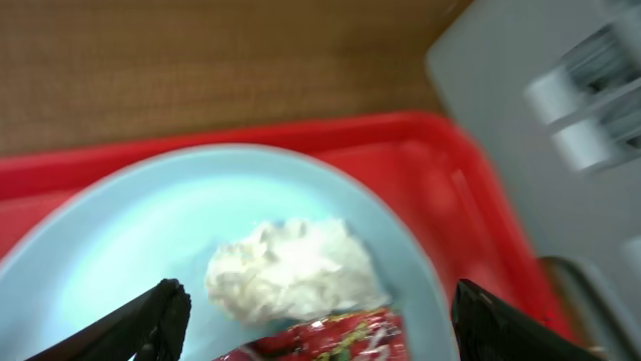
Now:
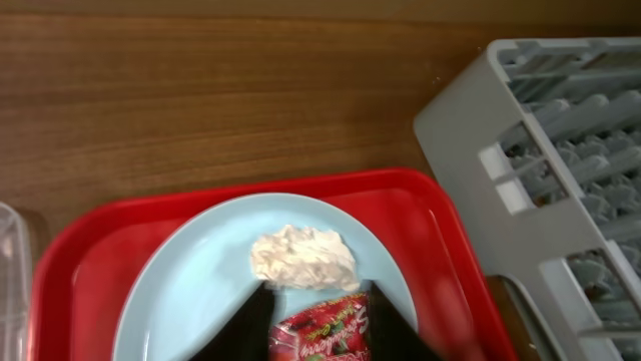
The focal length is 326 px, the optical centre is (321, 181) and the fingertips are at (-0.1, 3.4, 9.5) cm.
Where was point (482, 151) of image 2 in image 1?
[537, 82]
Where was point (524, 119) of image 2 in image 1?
[617, 21]
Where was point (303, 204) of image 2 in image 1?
[283, 165]
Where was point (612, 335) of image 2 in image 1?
out of view
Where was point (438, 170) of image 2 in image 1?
[464, 117]
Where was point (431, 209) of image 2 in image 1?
[459, 168]
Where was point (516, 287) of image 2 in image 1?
[581, 275]
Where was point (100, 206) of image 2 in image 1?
out of view
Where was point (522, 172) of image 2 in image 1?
[603, 106]
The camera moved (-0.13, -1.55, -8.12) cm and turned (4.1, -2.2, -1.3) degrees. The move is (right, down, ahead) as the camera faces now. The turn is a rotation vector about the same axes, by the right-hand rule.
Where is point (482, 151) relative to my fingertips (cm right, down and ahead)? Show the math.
Same point in image 1: (537, 82)
Lens distortion: small
Corrected for the turn = (537, 82) rotated by (-4.1, 2.2, 1.3) degrees = (553, 110)
Parallax in x = 553 - 482 = 71 px
Pixels from centre = 553 - 321 = 232 px
Depth = (focal length × move right - pixels from centre × move ahead) / parallax = (326 × (-0.13) - 232 × (-8.12)) / 71 = (-42.38 - (-1883.84)) / 71 = 1841.46 / 71 = 25.9 cm
Right of the camera = (x - centre x) × depth / focal length = (482 - 321) × 25.9 / 326 = 12.8 cm
Down from the camera = (y - centre y) × depth / focal length = (151 - 181) × 25.9 / 326 = -2.4 cm
From the fingertips = (right, down, depth) - fingertips = (12.8, -2.4, 25.9) - (-0.1, 3.4, 9.5) = (12.9, -5.8, 16.4) cm
Between the fingers? no
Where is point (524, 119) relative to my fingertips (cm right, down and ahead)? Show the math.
Same point in image 1: (617, 21)
Lens distortion: small
Corrected for the turn = (617, 21) rotated by (-4.1, 2.2, 1.3) degrees = (634, 51)
Parallax in x = 634 - 524 = 110 px
Pixels from centre = 634 - 321 = 313 px
Depth = (focal length × move right - pixels from centre × move ahead) / parallax = (326 × (-0.13) - 313 × (-8.12)) / 110 = (-42.38 - (-2541.56)) / 110 = 2499.18 / 110 = 22.7 cm
Right of the camera ≈ 14.3 cm
Down from the camera ≈ -4.4 cm
From the fingertips = (right, down, depth) - fingertips = (14.3, -4.4, 22.7) - (-0.1, 3.4, 9.5) = (14.4, -7.8, 13.2) cm
Between the fingers? no
